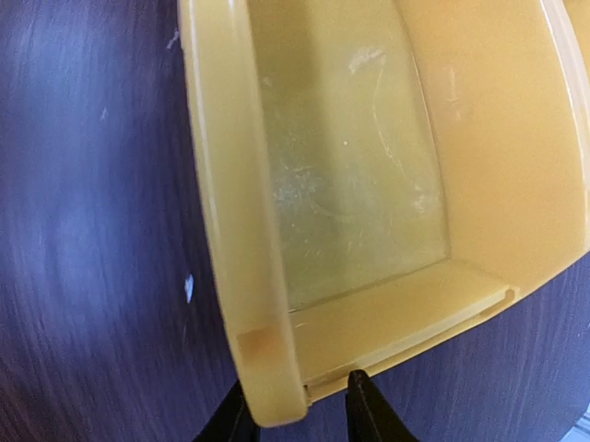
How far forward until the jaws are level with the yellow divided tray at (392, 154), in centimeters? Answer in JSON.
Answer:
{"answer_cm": 6.7}
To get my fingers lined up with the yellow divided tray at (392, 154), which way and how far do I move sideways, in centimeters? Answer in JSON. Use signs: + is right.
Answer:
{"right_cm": 3.8}
